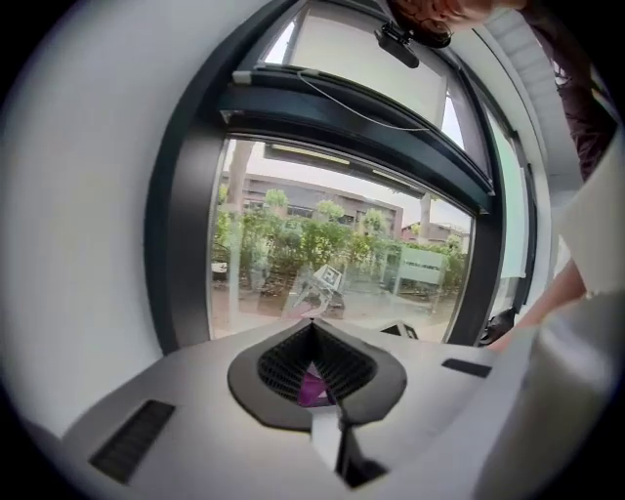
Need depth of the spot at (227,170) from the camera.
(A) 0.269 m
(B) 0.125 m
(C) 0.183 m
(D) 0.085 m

A

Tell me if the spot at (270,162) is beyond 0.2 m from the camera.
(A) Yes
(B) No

A

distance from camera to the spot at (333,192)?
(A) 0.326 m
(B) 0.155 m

A

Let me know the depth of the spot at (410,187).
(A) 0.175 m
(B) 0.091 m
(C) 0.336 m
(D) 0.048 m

C

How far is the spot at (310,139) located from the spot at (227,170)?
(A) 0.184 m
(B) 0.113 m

A

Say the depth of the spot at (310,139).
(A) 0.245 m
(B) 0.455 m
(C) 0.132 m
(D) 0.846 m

A

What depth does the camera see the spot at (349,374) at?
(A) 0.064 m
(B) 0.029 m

A

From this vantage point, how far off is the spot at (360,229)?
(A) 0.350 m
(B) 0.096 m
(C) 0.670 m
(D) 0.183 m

A

